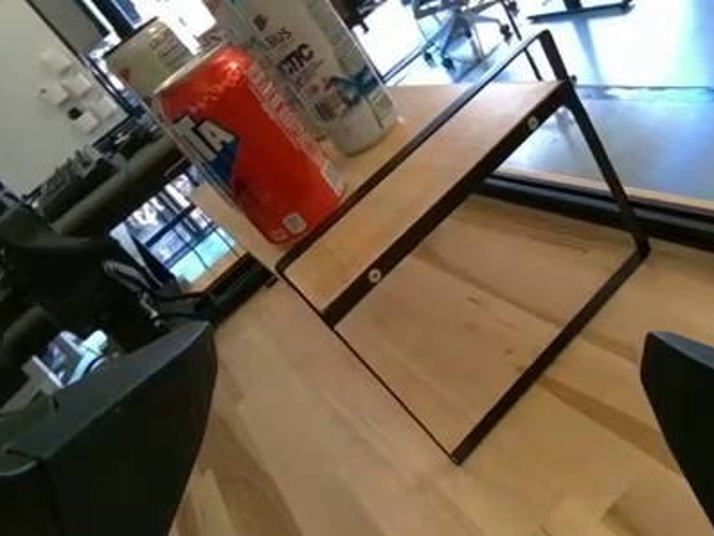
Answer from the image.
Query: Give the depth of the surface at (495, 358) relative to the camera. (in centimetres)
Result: approximately 41.5 centimetres
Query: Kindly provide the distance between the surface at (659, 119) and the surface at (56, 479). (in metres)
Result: approximately 2.392 metres
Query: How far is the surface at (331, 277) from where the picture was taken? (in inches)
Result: approximately 12.8 inches
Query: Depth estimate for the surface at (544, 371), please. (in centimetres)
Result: approximately 38.2 centimetres
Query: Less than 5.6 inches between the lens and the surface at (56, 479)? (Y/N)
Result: Y
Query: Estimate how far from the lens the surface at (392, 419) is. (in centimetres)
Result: approximately 43.2 centimetres
